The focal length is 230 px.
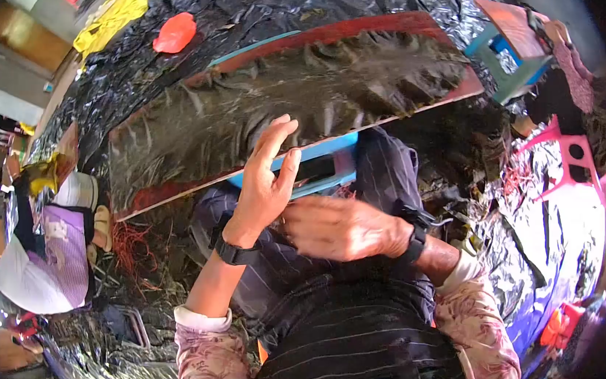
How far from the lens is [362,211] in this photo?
270 mm

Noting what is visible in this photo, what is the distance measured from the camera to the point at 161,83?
92.4cm

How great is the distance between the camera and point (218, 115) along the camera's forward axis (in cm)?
38.6

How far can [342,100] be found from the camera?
0.364 meters

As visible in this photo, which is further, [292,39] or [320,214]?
[292,39]

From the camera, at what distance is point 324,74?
14.57 inches

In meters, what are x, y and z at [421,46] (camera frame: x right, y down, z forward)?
(0.259, -0.294, 0.356)

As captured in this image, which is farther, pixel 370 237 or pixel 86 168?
pixel 86 168

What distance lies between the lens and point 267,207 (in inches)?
10.59

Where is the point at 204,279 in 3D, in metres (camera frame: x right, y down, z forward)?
(-0.134, 0.127, 0.275)

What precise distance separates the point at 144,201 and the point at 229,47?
894 mm

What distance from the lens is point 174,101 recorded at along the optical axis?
402 mm

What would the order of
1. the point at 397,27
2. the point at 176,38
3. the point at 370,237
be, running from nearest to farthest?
the point at 370,237 < the point at 397,27 < the point at 176,38

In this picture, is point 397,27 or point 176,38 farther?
point 176,38

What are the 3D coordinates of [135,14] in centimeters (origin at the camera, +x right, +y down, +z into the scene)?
(-126.6, -134.7, 95.8)

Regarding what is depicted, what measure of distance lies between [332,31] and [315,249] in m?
0.414

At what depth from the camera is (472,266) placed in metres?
0.253

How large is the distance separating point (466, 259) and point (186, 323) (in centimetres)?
41.8

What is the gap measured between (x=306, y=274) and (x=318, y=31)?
486mm

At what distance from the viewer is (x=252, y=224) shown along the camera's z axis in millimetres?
270

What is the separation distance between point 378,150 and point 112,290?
4.564 ft

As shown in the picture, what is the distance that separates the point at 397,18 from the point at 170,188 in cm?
61.3

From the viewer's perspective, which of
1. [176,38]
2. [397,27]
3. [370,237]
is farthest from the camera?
[176,38]
